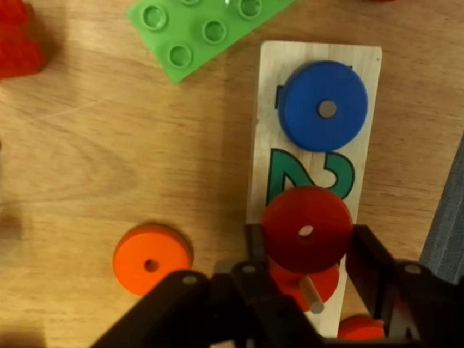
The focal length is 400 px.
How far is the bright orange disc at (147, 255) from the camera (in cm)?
19.5
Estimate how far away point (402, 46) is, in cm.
18.4
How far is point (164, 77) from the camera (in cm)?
17.6
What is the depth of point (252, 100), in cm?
18.4
